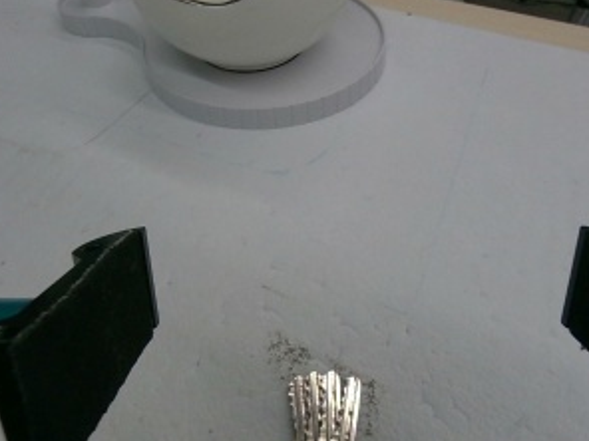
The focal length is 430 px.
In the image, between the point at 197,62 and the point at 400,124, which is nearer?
the point at 400,124

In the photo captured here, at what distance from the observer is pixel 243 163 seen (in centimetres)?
24.8

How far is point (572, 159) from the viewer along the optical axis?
243 millimetres

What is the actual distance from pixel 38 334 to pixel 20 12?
398 mm

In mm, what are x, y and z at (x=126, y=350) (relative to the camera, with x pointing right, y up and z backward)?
(-32, -25, -83)

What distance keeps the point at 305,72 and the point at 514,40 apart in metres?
0.17

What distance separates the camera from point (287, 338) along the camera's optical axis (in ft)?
0.60

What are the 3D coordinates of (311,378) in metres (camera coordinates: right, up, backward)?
(0.007, -0.063, -0.171)

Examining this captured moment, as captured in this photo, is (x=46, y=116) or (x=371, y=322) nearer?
(x=371, y=322)

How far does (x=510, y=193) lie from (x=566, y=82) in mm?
122

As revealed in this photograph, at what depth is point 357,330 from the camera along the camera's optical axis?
18.3 centimetres

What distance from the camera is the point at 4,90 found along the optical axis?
0.971 ft

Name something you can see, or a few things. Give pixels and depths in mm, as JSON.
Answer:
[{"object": "keys", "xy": [323, 418], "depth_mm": 161}]

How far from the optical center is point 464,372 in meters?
0.17

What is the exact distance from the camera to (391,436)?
157 mm

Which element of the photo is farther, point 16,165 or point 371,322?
point 16,165

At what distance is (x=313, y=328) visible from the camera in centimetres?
18.5

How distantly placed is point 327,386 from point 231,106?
169mm
